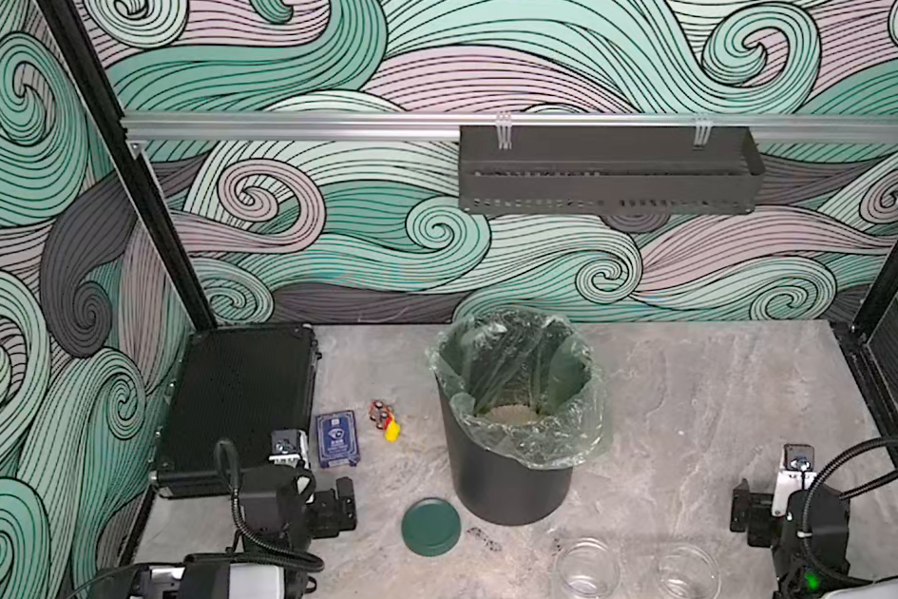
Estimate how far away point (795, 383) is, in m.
1.158
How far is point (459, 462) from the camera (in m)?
0.948
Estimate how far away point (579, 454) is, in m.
0.832
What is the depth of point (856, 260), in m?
1.176
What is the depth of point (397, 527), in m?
0.977
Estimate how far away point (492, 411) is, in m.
1.045
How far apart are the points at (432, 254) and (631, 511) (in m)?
0.532
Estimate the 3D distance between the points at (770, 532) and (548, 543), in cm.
29.3
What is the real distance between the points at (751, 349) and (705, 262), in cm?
17.2
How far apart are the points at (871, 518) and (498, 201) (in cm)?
71.9
